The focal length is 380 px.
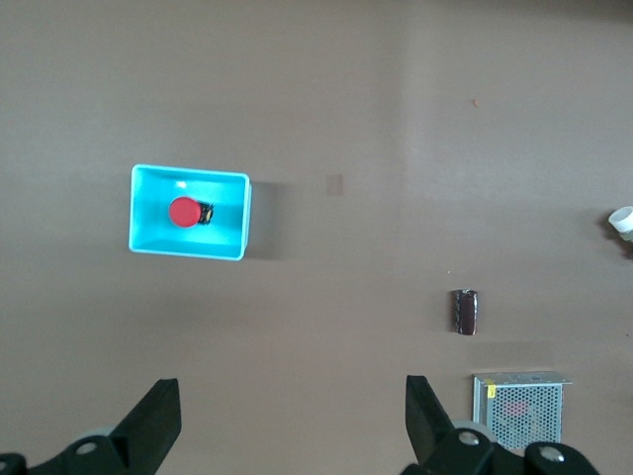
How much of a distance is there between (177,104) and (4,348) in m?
0.441

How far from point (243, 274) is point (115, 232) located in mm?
195

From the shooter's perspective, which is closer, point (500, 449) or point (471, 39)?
point (500, 449)

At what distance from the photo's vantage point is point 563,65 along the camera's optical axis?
21.28 inches

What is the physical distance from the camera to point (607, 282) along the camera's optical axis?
1.875 feet

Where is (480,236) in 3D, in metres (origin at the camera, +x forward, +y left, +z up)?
(0.561, -0.236, 0.009)

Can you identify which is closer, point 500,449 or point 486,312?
point 500,449

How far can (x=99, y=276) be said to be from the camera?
555 millimetres

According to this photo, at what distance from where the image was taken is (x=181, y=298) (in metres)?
0.560

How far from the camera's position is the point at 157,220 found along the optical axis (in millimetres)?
543

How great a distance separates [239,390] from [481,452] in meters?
0.531

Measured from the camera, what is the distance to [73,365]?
1.858 feet

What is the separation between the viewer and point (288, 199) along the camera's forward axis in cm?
55.1

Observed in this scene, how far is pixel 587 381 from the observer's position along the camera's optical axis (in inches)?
23.05

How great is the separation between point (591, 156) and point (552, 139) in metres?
0.065

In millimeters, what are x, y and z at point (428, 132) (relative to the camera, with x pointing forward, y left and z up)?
(546, -156, 157)

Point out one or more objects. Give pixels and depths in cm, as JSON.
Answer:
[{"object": "red button", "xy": [183, 212], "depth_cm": 46.7}, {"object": "box", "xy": [234, 221], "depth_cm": 55.2}]
